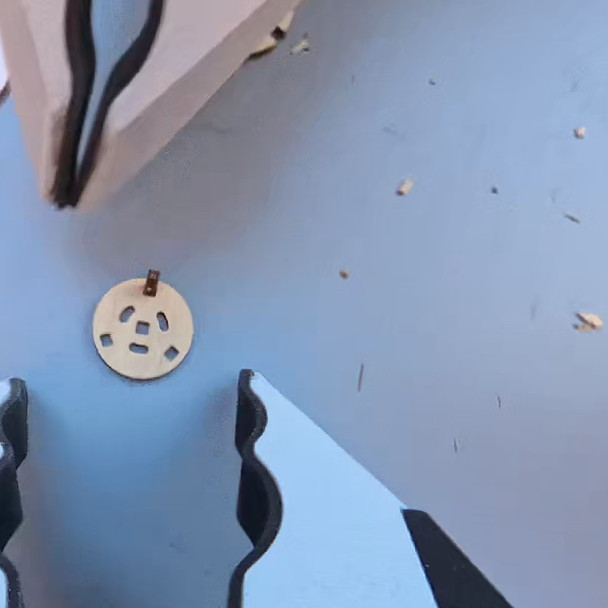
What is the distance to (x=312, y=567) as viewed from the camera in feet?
0.264

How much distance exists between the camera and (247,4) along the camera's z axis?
0.106 metres

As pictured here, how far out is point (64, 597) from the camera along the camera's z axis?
5.26 inches

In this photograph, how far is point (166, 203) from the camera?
0.166 m

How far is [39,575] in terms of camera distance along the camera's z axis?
0.133 meters

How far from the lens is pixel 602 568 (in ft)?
0.565

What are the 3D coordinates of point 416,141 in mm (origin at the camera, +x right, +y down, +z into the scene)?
(25, -39, 188)

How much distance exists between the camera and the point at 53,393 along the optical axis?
14.6cm

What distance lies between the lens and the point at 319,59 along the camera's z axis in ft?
0.611

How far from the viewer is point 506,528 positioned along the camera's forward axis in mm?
168
